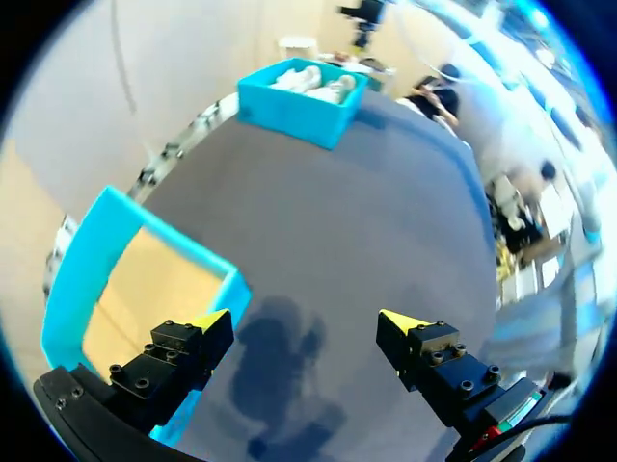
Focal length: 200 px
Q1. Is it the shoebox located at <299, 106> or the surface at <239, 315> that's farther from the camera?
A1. the shoebox located at <299, 106>

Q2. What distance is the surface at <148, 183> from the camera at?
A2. approx. 122.4cm

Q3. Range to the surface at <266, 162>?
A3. approx. 46.0cm

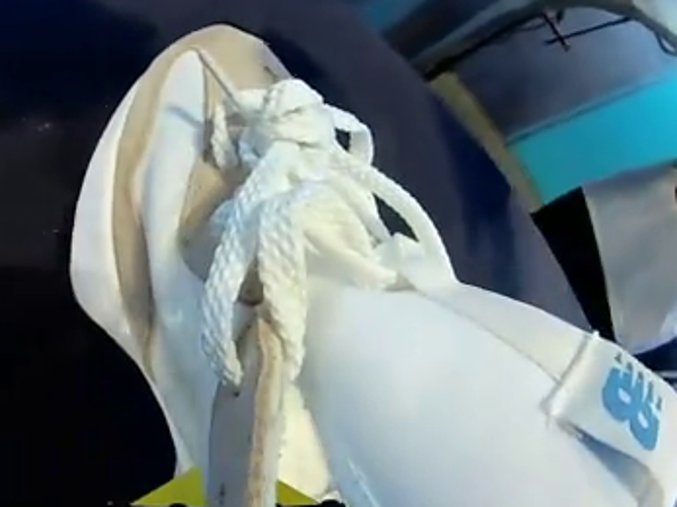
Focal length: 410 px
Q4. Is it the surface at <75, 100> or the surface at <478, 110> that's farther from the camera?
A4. the surface at <478, 110>

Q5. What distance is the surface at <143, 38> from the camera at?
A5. approx. 23.3cm

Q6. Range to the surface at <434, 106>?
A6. approx. 42.2cm

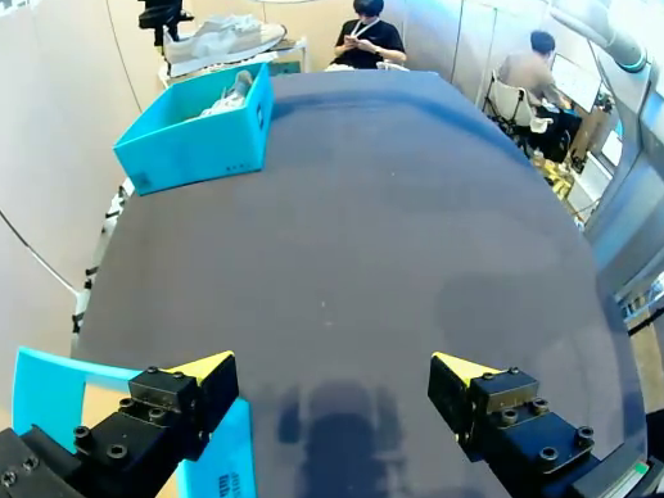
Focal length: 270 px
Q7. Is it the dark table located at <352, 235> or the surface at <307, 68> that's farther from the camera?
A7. the surface at <307, 68>

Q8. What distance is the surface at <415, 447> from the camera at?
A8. approx. 22.5cm

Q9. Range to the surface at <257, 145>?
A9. approx. 47.8cm

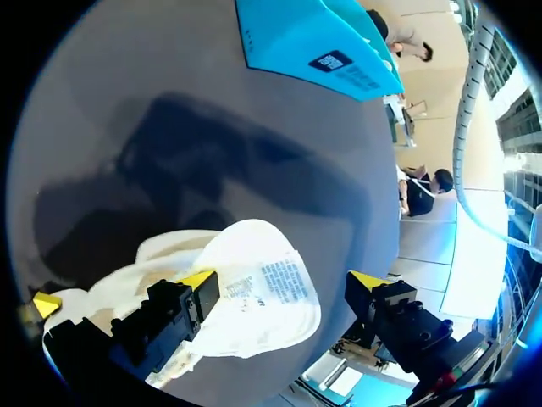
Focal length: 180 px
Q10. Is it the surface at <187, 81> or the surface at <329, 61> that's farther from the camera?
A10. the surface at <329, 61>

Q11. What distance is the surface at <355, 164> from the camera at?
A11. approx. 37.6cm

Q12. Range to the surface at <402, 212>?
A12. approx. 132.9cm

